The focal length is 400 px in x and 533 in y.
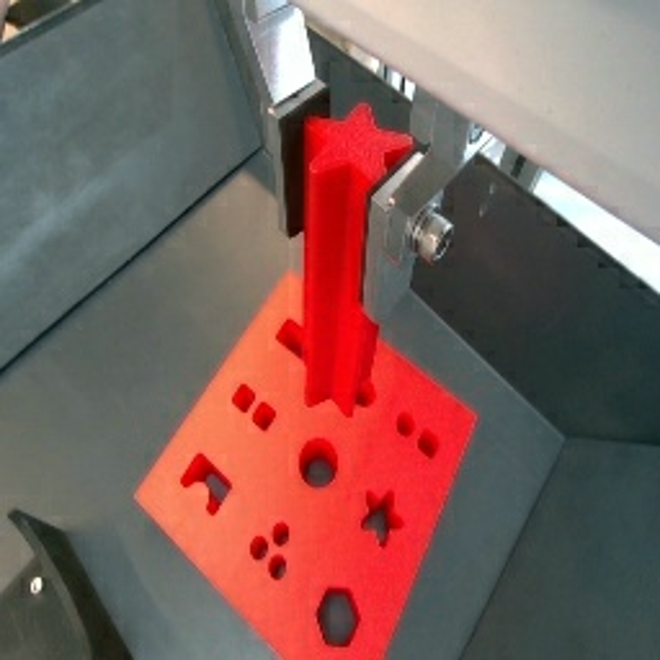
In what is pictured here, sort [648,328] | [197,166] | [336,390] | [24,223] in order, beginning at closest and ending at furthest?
[336,390]
[648,328]
[24,223]
[197,166]

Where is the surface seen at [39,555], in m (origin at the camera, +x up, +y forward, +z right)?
(-0.139, 0.328, -0.232)

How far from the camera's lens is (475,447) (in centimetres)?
43.1

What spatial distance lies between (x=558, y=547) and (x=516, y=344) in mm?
156

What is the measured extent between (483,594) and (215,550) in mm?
250

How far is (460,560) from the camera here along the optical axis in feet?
1.271

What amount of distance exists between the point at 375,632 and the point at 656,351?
11.93 inches

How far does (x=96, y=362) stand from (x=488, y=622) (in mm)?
453

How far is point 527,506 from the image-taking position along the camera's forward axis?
0.409 metres

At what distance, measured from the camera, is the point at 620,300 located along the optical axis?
35.6 cm

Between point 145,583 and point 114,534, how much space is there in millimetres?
49

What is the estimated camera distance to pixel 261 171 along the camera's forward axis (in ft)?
1.902

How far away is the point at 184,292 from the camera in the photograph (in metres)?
0.498

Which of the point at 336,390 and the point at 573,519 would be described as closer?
the point at 336,390

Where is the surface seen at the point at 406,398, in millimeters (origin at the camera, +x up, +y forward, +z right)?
(-51, 397, 82)

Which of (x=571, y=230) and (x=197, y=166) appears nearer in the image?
(x=571, y=230)

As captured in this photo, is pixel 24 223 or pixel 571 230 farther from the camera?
pixel 24 223

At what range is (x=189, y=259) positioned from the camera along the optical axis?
51.7cm

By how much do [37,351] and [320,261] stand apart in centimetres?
46.3

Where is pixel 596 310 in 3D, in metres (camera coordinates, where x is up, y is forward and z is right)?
(0.014, 0.371, 0.256)

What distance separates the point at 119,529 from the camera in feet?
1.285

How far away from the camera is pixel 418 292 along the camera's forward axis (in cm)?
50.1

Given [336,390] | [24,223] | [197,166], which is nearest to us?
[336,390]
